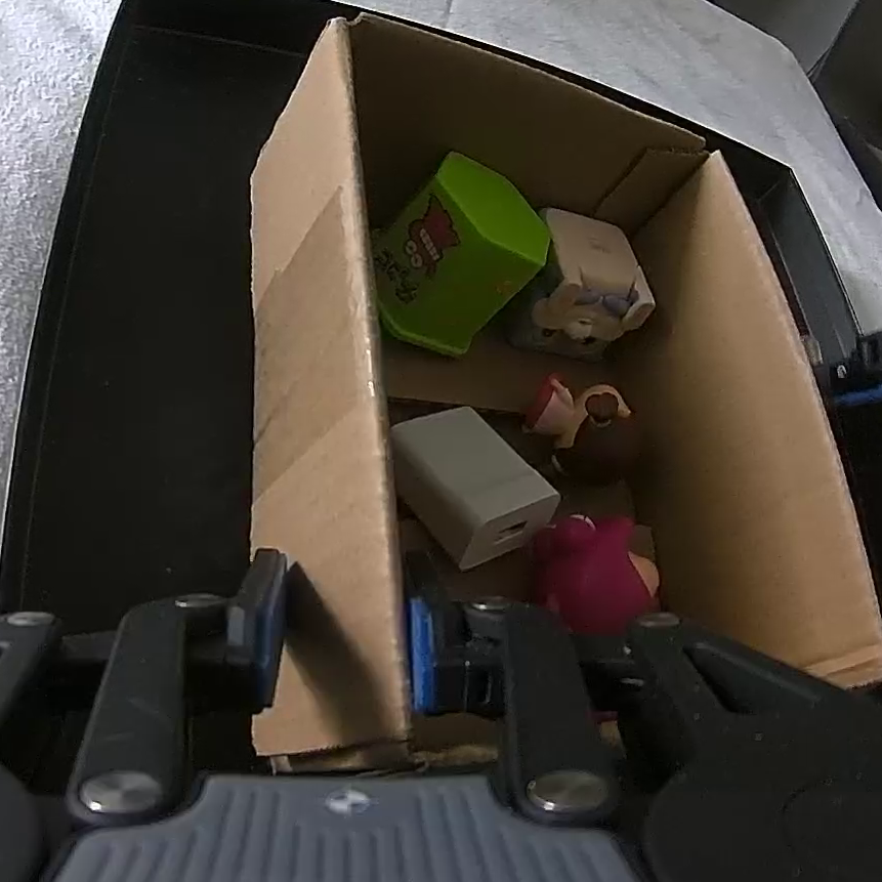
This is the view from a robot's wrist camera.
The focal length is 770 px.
Do you know how wide the lime-green hexagonal plastic container is, in inches? 1.8 inches
If you measured the lime-green hexagonal plastic container with a tape, what would you get along its longest side, in inches? 2.7 inches
What is the Euclidean distance between the magenta plastic figurine at x=591, y=578 and the lime-green hexagonal plastic container at x=466, y=240, in inches? 4.3 inches
